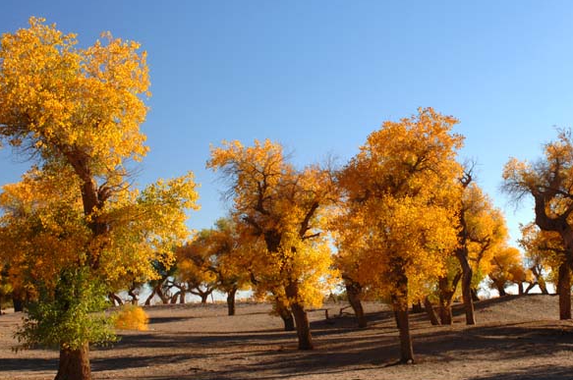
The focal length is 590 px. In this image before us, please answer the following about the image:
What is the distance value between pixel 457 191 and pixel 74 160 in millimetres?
17482

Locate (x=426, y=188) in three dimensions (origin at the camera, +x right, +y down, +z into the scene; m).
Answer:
(5.75, -0.08, 23.94)

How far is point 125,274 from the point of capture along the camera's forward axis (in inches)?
722

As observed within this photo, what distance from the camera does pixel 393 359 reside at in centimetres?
2518

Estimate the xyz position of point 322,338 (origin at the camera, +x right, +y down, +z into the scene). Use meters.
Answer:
(2.34, 9.48, 37.47)

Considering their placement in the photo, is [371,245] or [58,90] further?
[371,245]

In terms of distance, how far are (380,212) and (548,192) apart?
1080 centimetres

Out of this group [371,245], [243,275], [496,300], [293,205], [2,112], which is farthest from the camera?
[496,300]

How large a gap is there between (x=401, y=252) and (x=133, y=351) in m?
17.6

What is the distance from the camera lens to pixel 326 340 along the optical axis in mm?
35869

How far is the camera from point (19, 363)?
27.0 meters

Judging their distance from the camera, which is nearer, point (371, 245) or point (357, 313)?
point (371, 245)

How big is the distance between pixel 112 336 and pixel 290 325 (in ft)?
97.8

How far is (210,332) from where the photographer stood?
4630cm

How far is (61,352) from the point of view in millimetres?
17822

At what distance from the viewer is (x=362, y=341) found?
33.6m

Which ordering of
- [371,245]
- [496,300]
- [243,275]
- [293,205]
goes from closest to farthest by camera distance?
[371,245], [293,205], [243,275], [496,300]

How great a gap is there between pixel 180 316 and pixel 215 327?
12312 mm

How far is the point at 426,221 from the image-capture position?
2219 centimetres

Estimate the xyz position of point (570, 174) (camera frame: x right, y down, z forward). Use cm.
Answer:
(1463, -81, 2945)

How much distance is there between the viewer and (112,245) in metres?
17.5

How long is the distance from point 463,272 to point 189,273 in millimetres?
45433

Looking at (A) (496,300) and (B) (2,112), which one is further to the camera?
(A) (496,300)
